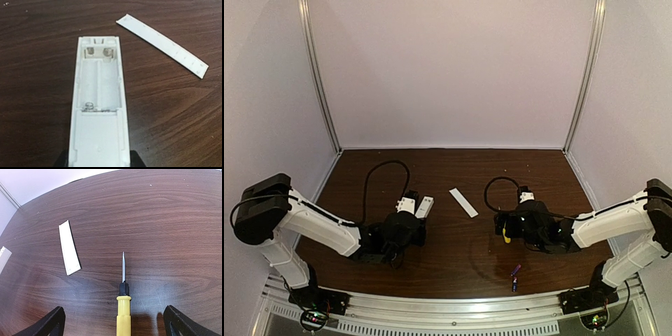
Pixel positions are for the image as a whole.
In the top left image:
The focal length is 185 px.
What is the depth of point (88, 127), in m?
0.09
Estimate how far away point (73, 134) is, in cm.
8.5
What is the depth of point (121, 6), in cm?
30.7
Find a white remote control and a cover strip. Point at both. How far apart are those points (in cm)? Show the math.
White remote control: at (98, 112), depth ≈ 9.3 cm
Cover strip: at (163, 44), depth ≈ 25.1 cm
Difference in the image plane ≈ 10.6 cm
Depth difference = 25.1 − 9.3 = 15.8 cm
Straight-line distance = √(difference in the image plane² + depth difference²) = √(10.6² + 15.8²) = 19.0 cm
